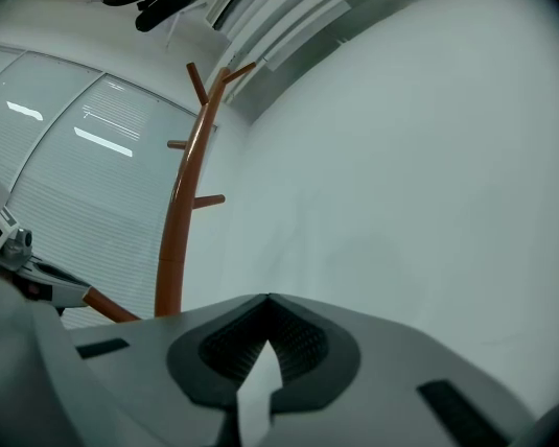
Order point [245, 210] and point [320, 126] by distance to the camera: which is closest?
Point [320, 126]
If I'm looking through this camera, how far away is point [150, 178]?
Approx. 63 cm
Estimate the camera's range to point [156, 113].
Approx. 66 cm
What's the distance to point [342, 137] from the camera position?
Approx. 51 cm
